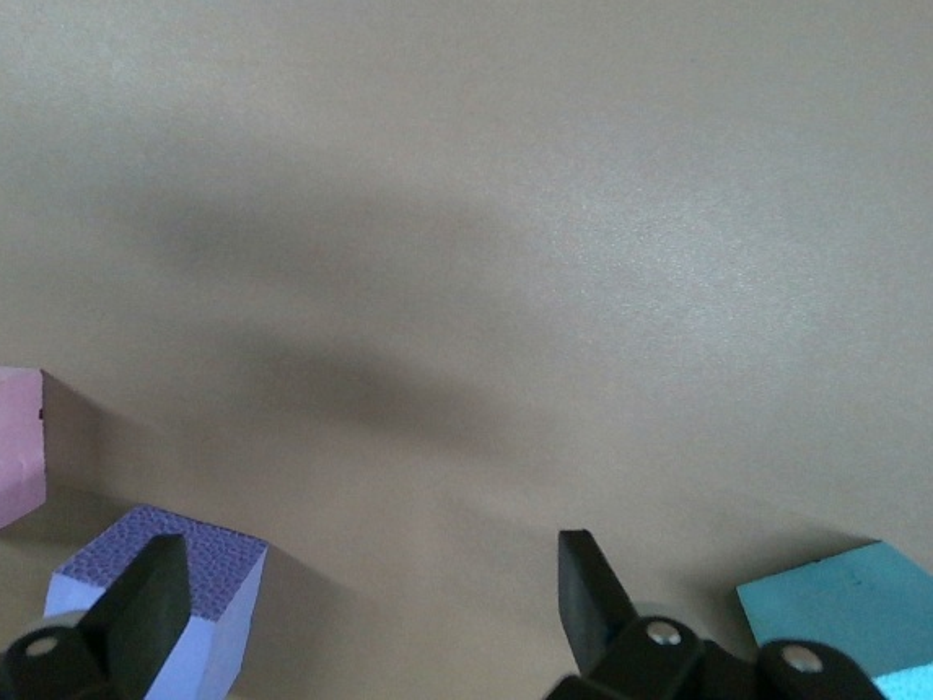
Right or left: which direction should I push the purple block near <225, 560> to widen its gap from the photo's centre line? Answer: left
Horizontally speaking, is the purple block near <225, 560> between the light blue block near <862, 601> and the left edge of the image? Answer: yes
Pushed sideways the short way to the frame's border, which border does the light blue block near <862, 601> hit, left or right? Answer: right
